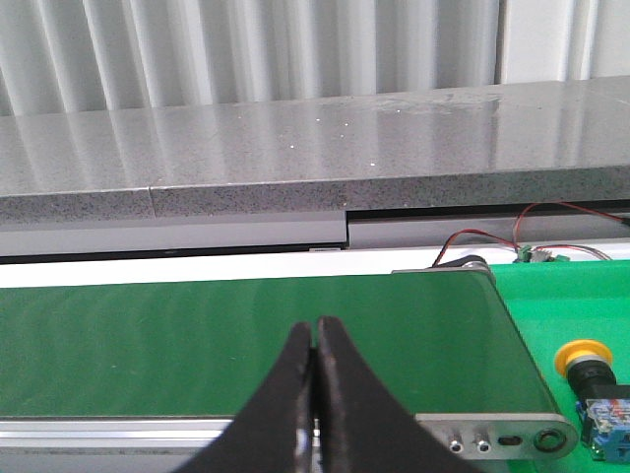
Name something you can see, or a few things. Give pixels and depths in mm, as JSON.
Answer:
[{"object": "green belt", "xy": [247, 345], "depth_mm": 322}, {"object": "button", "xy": [599, 389], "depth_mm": 314}]

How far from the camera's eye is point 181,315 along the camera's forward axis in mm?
360

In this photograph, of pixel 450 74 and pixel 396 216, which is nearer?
pixel 396 216

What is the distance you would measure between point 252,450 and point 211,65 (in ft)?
3.308

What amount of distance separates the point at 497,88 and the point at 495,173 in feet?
1.746

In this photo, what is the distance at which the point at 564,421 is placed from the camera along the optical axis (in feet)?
0.802

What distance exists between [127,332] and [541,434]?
0.269 metres

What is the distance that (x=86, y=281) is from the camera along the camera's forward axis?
22.16 inches

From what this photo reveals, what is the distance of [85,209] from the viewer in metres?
0.574

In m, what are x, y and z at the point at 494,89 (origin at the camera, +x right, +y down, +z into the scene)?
(0.361, -0.268, 0.963)

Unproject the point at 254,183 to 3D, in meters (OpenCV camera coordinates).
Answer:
(-0.065, -0.047, 0.549)

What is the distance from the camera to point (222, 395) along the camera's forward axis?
0.282m

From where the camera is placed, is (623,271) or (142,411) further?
(623,271)

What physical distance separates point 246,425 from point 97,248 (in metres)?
0.600

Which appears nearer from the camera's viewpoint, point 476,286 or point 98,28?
point 476,286

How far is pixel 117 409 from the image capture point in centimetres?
27.9

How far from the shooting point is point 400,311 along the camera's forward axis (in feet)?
1.117

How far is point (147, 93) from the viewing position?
1.035 m
